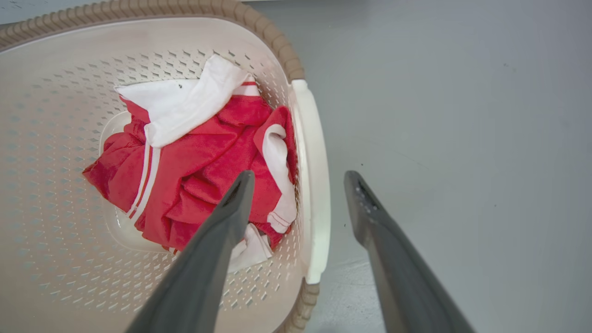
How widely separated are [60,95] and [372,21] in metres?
0.37

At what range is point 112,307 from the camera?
22.2 centimetres

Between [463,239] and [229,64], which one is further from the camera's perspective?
[463,239]

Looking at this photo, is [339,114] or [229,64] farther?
[339,114]

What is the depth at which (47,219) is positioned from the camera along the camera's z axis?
0.801 feet

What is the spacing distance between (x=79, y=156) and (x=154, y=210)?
0.14m

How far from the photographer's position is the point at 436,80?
29.0 cm

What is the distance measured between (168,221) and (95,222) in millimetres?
126

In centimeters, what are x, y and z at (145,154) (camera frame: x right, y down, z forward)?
(-18.0, -1.1, 27.6)

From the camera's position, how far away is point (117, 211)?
31.3 centimetres

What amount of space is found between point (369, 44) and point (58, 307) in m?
0.45

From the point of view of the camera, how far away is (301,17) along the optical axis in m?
0.29

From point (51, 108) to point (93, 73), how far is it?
0.07 metres

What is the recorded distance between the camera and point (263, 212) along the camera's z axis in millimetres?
251

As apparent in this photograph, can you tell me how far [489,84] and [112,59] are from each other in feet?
1.44

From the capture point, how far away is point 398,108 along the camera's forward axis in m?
0.30

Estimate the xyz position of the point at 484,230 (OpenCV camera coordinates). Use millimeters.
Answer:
(263, 92, 301)

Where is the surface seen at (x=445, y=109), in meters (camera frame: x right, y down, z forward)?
(0.201, -0.071, 0.294)

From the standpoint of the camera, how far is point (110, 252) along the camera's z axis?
278 millimetres

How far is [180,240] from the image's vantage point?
0.804 feet
